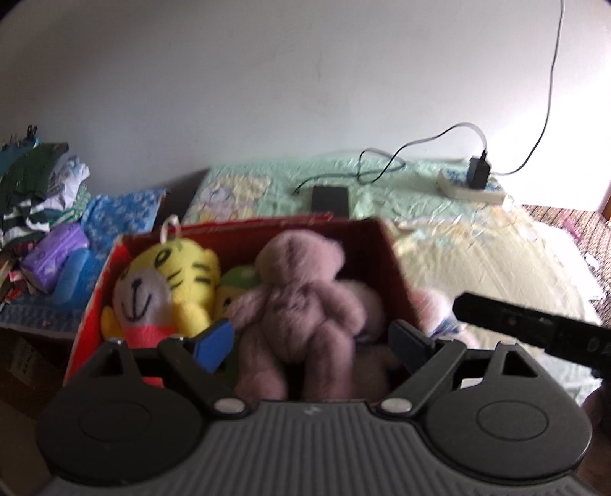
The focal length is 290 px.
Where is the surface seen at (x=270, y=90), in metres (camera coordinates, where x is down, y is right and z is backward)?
(-0.358, -0.097, -0.545)

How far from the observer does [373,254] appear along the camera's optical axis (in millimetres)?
299

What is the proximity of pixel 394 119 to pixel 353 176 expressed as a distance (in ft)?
0.602

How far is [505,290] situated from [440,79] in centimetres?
49.9

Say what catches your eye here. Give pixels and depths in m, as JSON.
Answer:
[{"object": "yellow tiger plush", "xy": [172, 282], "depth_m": 0.204}, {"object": "mauve plush bear", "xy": [302, 305], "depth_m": 0.199}, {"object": "dark phone", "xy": [330, 198], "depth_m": 0.524}, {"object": "red cardboard box", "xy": [94, 301], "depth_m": 0.200}, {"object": "white power strip", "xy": [471, 193], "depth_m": 0.537}]

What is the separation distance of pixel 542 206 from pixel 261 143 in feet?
3.261

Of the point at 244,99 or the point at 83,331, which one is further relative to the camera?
the point at 244,99

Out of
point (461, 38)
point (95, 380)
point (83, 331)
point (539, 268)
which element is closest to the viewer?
point (95, 380)

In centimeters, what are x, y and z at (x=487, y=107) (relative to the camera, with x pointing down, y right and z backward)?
(-38.7, 45.3, -57.5)

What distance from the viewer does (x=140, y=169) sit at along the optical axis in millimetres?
632

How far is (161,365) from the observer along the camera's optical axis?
8.3 cm

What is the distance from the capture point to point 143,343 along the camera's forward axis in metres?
0.186

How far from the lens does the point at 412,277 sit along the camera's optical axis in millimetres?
397

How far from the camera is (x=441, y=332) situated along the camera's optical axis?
27.7 centimetres

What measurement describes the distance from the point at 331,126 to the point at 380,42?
0.236 metres

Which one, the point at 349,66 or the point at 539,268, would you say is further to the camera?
the point at 349,66

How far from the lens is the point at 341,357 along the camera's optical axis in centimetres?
18.4

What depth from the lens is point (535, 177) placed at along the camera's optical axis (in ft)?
2.383
